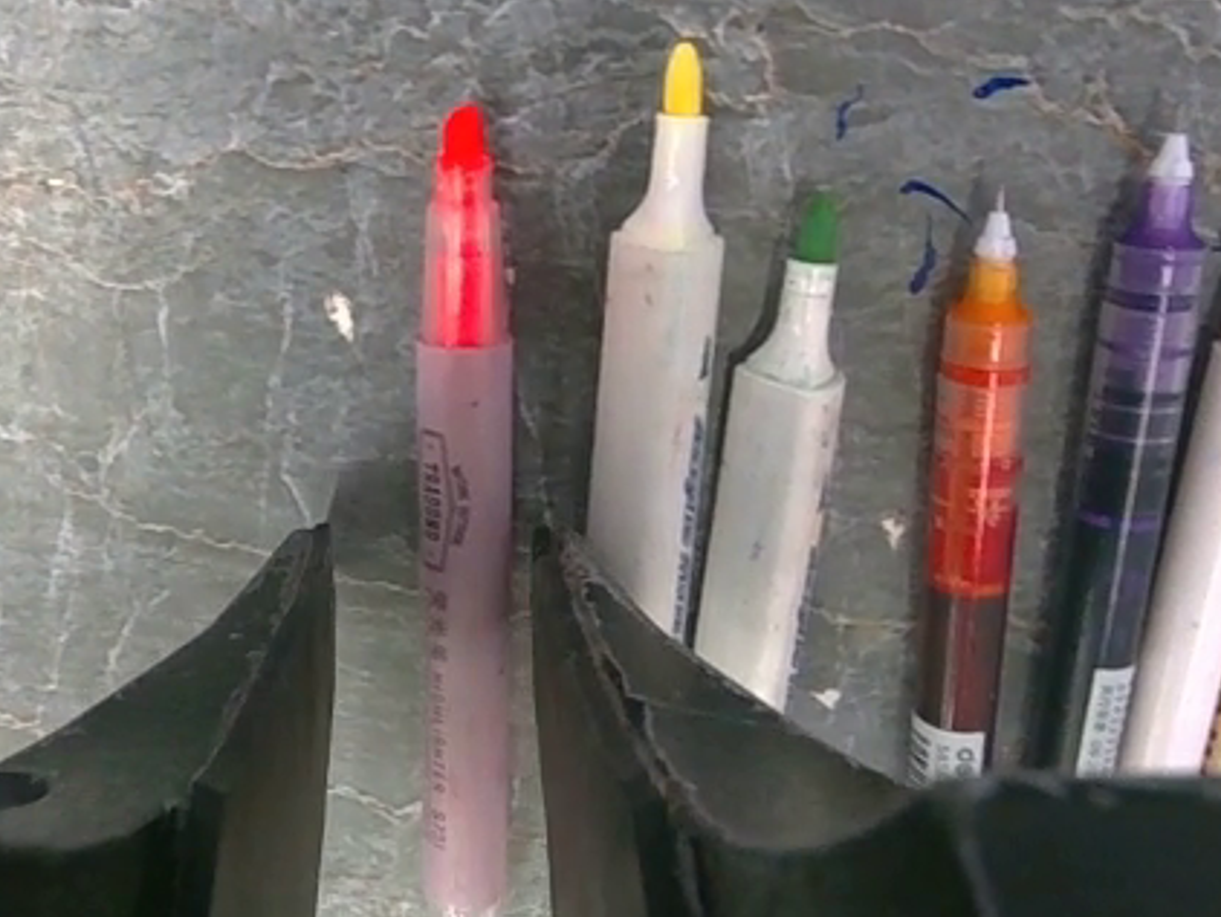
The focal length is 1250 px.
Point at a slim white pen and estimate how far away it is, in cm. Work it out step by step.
Position in the image: (791, 386)
Edges: (724, 438), (832, 456)
Apparent size = √((832 − 724)² + (456 − 438)²) = 109 px
Actual size ≈ 1.2 cm
Distance from the camera = focal length × actual size ÷ apparent size = 1250 × 1.2 ÷ 109 = 13.8 cm
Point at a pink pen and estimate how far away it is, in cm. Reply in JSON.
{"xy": [467, 348], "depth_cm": 14.0}
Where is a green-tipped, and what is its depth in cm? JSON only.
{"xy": [817, 227], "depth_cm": 13.9}
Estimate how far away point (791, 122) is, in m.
0.140
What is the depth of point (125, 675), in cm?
16.4
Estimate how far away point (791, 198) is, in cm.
14.2
